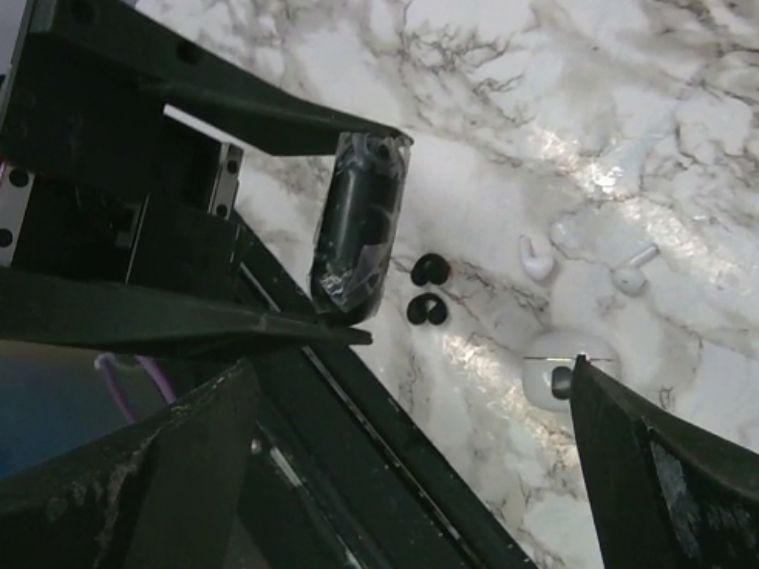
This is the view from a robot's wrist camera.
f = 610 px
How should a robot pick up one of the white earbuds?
Pinch it gently, without squeezing hard.
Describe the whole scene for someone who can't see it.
A black gripper holds a dark, rounded object partly covered in clear plastic or tape above a marble-patterned surface. Two small black curved pieces, two white earbuds and a rounded white case lie on the surface. Dark mechanical parts fill much of the left side, and the tips of dark jaws show along the bottom edge.
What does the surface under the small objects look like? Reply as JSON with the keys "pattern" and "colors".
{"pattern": "marble", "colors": ["white", "grey"]}
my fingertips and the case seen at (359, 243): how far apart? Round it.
About 6 centimeters.
